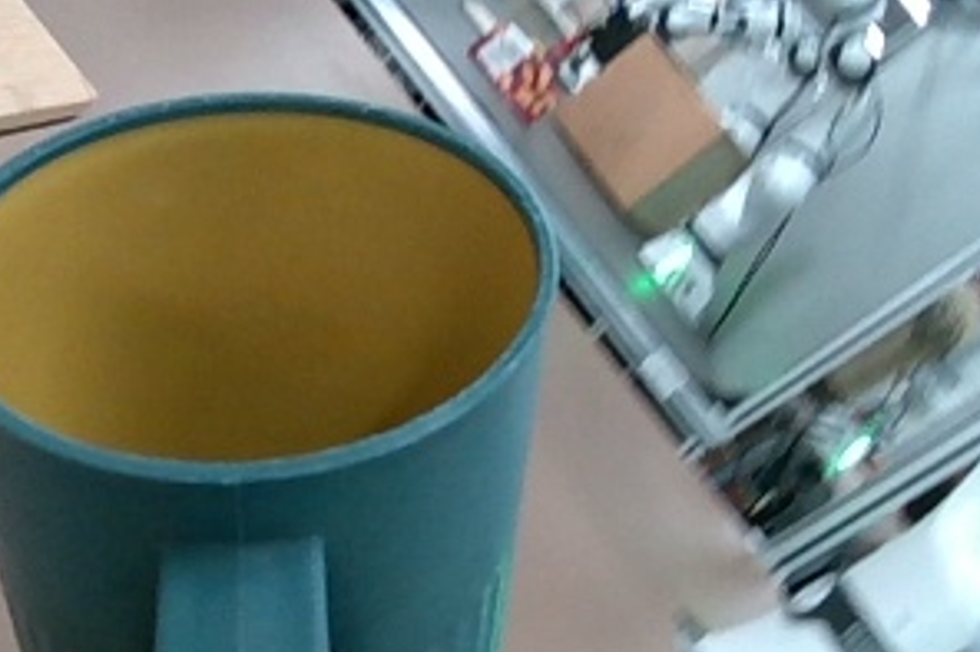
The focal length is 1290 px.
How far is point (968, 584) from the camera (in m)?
1.04
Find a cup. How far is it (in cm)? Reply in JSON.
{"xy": [236, 322], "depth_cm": 20.8}
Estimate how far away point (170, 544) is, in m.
0.14
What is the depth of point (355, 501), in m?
0.14
